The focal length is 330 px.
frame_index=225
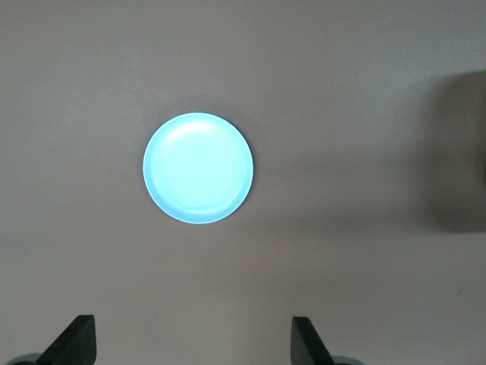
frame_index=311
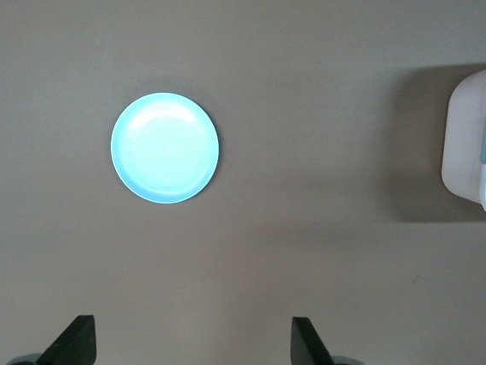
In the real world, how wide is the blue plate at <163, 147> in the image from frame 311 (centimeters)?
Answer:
approx. 18.6 cm
